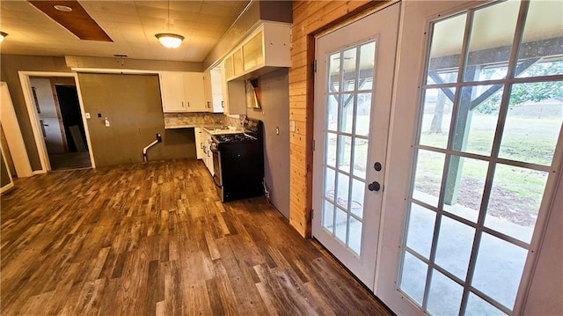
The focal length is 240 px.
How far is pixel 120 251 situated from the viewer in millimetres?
2373

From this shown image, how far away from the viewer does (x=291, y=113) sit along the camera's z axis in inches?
102

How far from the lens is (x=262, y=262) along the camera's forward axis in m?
2.18

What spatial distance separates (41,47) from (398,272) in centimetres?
633

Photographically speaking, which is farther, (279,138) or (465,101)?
(279,138)

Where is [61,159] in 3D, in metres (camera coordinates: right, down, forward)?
(-5.92, 0.05, 6.39)

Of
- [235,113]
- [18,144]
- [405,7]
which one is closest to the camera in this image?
[405,7]

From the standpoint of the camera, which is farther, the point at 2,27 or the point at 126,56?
the point at 126,56

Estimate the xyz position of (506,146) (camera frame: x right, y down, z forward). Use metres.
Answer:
(0.91, -0.05, 0.97)

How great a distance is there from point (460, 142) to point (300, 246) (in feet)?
5.75

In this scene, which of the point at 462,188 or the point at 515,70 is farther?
the point at 462,188

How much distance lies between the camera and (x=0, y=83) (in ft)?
14.6

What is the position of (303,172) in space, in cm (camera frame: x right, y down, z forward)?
(23, 15, 248)

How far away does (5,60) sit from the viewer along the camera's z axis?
4.61m

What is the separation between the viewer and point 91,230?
9.11 feet

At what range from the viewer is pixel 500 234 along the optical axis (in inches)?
39.8

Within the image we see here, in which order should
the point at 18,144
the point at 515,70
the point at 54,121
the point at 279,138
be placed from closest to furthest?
the point at 515,70
the point at 279,138
the point at 18,144
the point at 54,121

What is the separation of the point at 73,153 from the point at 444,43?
9284 millimetres

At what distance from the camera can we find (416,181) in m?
1.37

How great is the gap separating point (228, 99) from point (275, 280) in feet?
9.58

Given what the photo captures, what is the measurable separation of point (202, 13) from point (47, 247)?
3034 mm

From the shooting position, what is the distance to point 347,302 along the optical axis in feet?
5.68

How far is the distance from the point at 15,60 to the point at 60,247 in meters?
4.67
